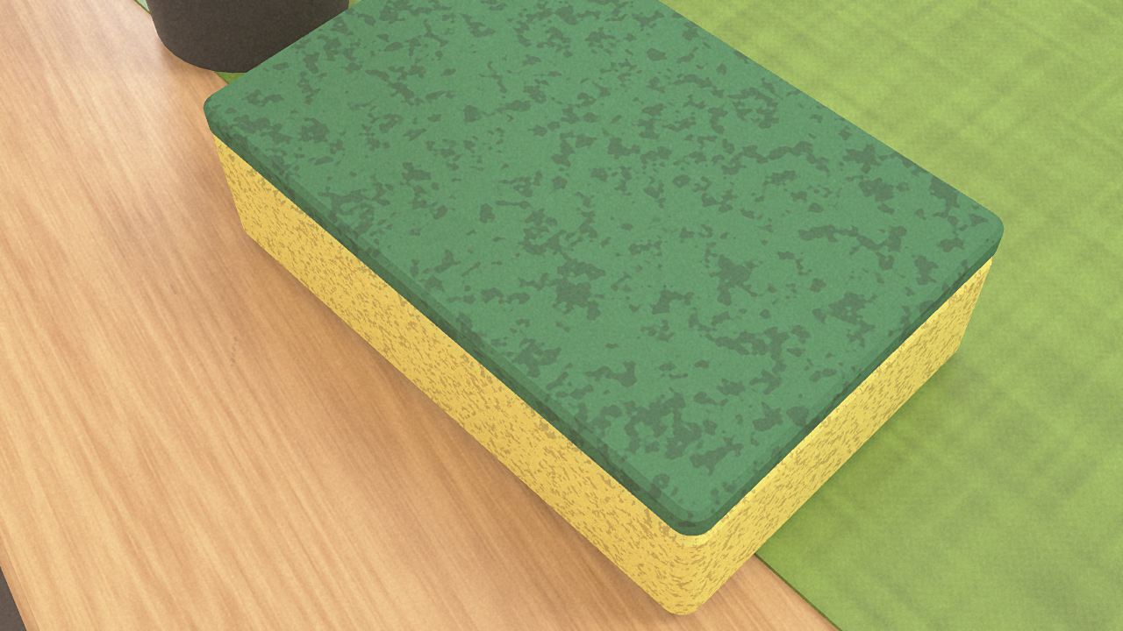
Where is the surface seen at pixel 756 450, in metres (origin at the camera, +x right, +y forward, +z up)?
(0.025, 0.172, -0.017)

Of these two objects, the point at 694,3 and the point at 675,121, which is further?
the point at 694,3

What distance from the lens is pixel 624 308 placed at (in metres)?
0.19

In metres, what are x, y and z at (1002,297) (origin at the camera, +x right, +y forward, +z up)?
(0.075, 0.225, 0.003)

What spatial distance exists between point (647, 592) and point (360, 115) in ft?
0.28

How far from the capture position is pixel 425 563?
200mm

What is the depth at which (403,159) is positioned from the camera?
0.20m

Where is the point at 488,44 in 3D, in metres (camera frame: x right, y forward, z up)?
(-0.012, 0.217, 0.044)

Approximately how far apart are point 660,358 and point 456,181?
0.04 metres

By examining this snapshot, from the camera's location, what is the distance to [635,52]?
0.21m

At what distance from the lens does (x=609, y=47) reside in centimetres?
21.6

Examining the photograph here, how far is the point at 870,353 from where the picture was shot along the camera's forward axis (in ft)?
0.59

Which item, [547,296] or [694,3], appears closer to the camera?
[547,296]

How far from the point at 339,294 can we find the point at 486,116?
38 millimetres

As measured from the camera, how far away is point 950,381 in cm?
21.6

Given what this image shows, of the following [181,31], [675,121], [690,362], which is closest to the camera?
[690,362]

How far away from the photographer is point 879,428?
21.1 centimetres

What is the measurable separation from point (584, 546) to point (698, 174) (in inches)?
2.31

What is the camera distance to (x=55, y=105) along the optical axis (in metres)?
0.26

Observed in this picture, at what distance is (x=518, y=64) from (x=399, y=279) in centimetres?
4.6

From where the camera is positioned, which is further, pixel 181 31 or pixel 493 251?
pixel 181 31

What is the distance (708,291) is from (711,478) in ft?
0.10

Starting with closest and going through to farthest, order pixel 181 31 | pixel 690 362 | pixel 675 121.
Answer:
1. pixel 690 362
2. pixel 675 121
3. pixel 181 31
